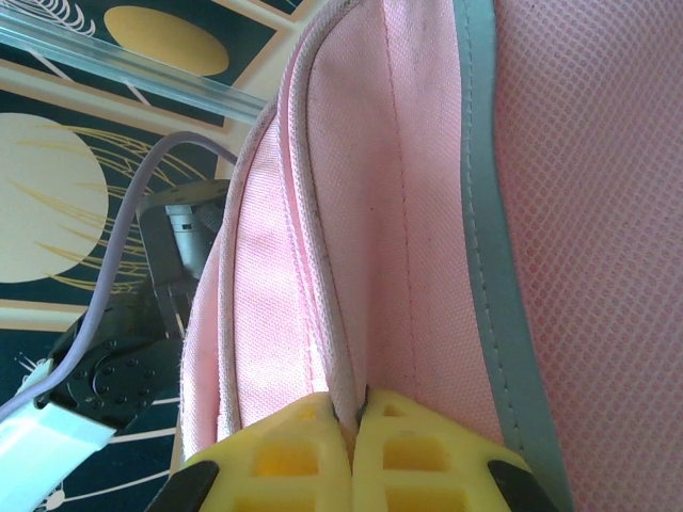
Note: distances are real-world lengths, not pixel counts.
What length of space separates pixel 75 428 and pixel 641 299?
30.0cm

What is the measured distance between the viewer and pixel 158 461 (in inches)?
28.58

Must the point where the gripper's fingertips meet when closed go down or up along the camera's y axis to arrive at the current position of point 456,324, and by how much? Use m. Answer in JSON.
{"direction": "up", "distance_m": 0.020}

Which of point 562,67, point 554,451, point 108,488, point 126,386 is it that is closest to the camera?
point 554,451

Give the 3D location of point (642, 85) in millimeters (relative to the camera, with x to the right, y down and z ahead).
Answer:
(68, -39, 94)

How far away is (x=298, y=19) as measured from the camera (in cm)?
54.4

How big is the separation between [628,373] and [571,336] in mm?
12

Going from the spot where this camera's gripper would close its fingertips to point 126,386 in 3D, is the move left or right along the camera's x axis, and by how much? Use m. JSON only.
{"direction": "left", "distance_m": 0.136}

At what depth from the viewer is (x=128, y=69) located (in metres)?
0.681

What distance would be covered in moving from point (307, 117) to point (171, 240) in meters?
0.186

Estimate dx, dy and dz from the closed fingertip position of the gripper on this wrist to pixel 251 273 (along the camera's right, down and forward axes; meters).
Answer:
(-0.028, -0.031, 0.027)

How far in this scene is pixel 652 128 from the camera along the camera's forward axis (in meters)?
0.093

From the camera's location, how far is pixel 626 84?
0.308 ft

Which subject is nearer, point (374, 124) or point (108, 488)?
point (374, 124)

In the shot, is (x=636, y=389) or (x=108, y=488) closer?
(x=636, y=389)

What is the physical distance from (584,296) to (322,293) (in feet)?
0.183

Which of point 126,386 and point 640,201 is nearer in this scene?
point 640,201

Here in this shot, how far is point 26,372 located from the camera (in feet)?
2.074

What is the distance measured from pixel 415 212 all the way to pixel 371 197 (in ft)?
0.040

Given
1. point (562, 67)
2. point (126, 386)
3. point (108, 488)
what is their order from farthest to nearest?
point (108, 488), point (126, 386), point (562, 67)

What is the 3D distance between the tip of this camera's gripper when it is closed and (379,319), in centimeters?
2.5

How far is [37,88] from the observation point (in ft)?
2.097

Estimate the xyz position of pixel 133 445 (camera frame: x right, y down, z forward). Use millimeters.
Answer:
(-350, 312, 705)

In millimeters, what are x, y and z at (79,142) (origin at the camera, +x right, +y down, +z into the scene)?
(-419, -189, 668)

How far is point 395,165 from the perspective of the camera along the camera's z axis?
0.116 metres

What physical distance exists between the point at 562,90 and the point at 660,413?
0.234ft

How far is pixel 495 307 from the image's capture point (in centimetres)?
8.8
